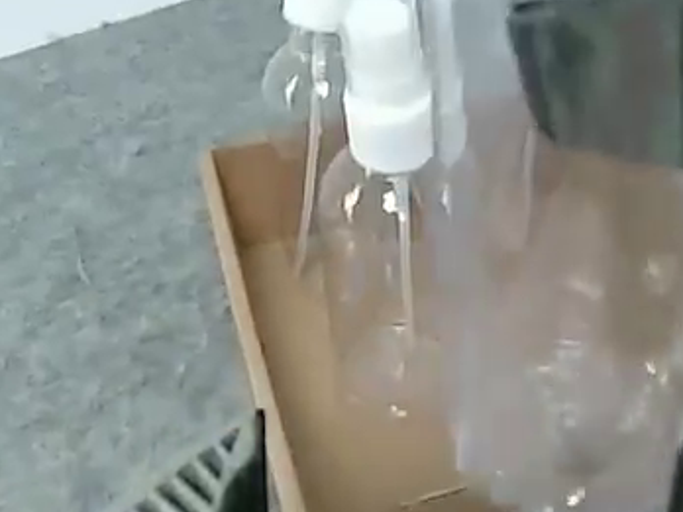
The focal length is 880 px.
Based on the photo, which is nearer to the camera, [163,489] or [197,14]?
[163,489]

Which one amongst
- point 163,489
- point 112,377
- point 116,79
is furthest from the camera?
point 116,79

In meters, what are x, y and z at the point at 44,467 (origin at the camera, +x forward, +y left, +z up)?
(0.261, 0.087, -0.062)

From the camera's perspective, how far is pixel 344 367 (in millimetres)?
275

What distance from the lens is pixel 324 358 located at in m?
0.28

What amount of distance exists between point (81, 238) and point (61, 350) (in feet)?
0.16

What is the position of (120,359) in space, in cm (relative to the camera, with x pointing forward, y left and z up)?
(28.4, 7.1, -3.3)

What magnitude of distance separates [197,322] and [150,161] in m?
0.08

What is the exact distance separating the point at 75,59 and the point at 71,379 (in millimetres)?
180

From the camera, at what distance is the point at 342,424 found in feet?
0.86

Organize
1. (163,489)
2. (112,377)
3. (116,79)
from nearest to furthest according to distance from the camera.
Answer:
(163,489)
(112,377)
(116,79)

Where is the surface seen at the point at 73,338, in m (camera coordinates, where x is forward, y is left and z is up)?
(0.292, 0.088, -0.027)

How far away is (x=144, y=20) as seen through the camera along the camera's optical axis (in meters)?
0.42

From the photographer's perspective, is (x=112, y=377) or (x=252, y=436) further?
(x=112, y=377)

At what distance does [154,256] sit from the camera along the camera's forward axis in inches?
12.30

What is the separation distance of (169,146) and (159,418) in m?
0.12

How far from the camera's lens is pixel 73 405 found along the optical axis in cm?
27.5

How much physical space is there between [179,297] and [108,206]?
0.06m

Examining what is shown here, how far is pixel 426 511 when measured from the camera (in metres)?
0.21

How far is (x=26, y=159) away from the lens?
0.35 meters

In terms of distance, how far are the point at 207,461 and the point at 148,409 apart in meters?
0.17

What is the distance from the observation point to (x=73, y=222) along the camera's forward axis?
32.8 cm
